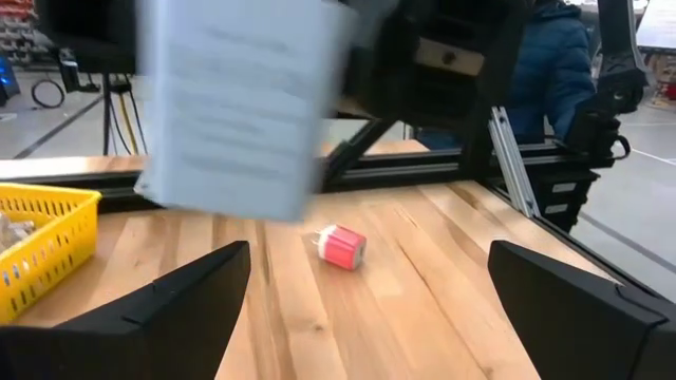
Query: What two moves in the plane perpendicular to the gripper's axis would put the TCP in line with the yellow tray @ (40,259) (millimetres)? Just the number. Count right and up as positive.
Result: -234, -77
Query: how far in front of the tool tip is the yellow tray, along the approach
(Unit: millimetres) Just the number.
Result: 122
